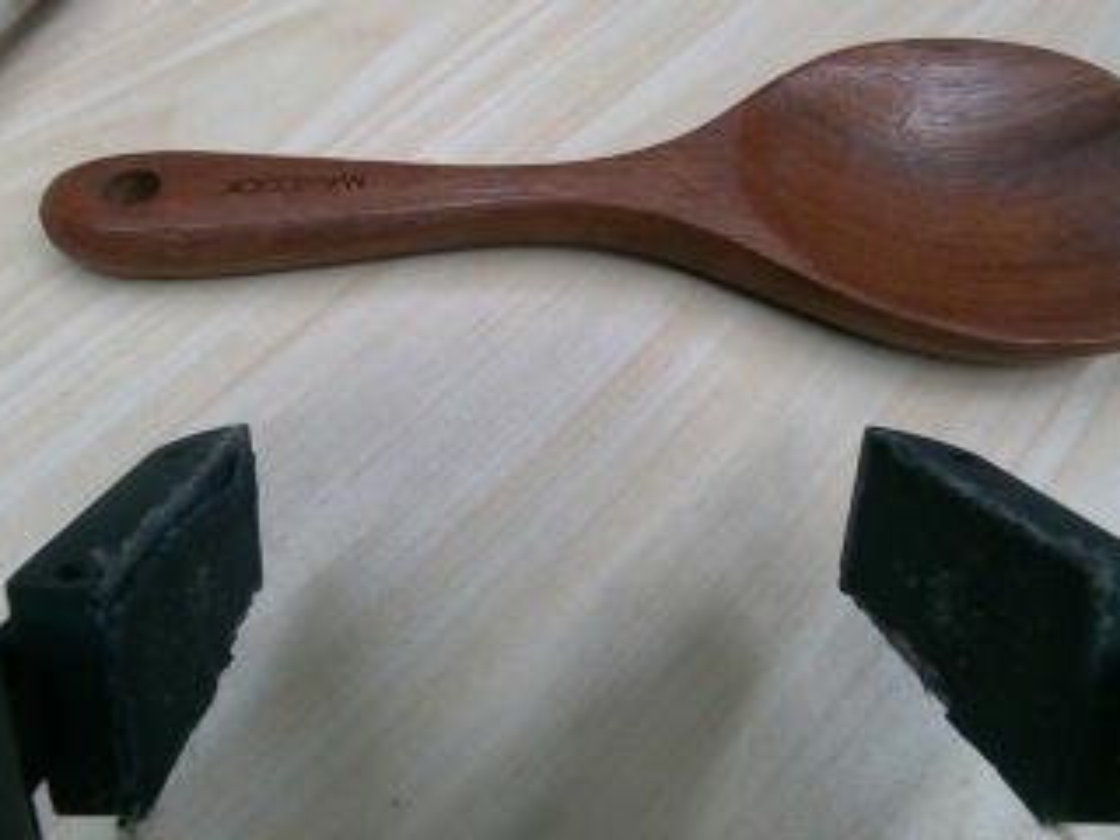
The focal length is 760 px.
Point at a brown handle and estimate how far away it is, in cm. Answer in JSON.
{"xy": [162, 215], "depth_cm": 13.5}
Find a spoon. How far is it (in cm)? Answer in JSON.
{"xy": [946, 194], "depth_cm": 15.2}
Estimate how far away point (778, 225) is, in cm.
13.7
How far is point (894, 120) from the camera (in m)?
0.155
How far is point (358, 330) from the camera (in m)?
0.140
